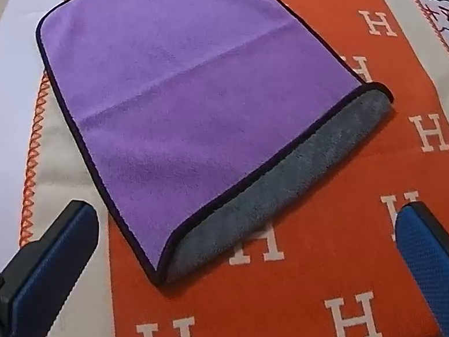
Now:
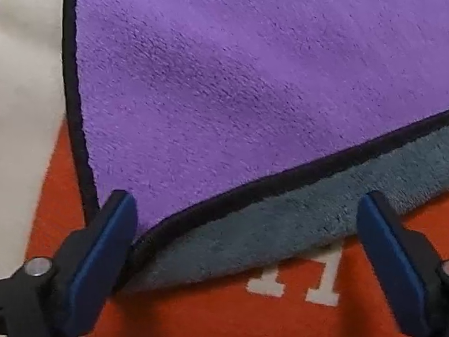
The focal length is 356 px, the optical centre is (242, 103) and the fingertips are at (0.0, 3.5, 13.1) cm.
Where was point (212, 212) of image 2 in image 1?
[191, 225]
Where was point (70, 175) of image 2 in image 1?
[121, 239]
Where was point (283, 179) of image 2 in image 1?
[219, 200]
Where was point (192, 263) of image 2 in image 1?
[193, 254]
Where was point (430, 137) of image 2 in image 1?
[293, 153]
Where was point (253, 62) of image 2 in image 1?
[185, 154]
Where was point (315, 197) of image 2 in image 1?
[240, 203]
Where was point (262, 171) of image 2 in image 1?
[208, 200]
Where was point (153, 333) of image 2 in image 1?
[191, 305]
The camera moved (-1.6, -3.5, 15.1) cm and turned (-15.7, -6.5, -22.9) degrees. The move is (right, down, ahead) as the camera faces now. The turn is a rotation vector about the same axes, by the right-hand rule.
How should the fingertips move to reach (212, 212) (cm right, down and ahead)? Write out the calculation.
Same point in image 1: (191, 225)
Lens distortion: small
With the camera's turn undone = (191, 225) rotated by (15.7, 6.5, 22.9) degrees = (210, 105)
Disparity in y = 105 − 212 = -107 px
Pixels from centre = 105 − 103 = 2 px
Depth = (focal length × move down − pixels from centre × move ahead) ÷ disparity = (356 × (-3.5) − 2 × 15.1) ÷ (-107) = (-1246 − 30.2) ÷ (-107) = -1276.2 ÷ (-107) = 11.9 cm
Right of the camera = (x − centre x) × depth ÷ focal length = (212 − 242) × 11.9 ÷ 356 = -1.0 cm
Down from the camera = (y − centre y) × depth ÷ focal length = (212 − 103) × 11.9 ÷ 356 = 3.6 cm
Offset = (right, down, depth) − fingertips = (-1.0, 3.6, 11.9) − (0.0, 3.5, 13.1) = (-1.0, 0.1, -1.2) cm
If I closed now, would that point be between the fingertips? yes
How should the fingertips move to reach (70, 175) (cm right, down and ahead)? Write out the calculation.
Same point in image 1: (121, 239)
Lens distortion: large, but it has little effect on this depth
With the camera's turn undone = (121, 239) rotated by (15.7, 6.5, 22.9) degrees = (147, 91)
Disparity in y = 91 − 175 = -84 px
Pixels from centre = 91 − 103 = -12 px
Depth = (focal length × move down − pixels from centre × move ahead) ÷ disparity = (356 × (-3.5) − (-12) × 15.1) ÷ (-84) = (-1246 − (-181.2)) ÷ (-84) = -1064.8 ÷ (-84) = 12.7 cm
Right of the camera ≈ -6.8 cm
Down from the camera ≈ 2.8 cm
Offset = (right, down, depth) − fingertips = (-6.8, 2.8, 12.7) − (0.0, 3.5, 13.1) = (-6.8, -0.7, -0.4) cm
If I closed now, would that point be between the fingertips? no
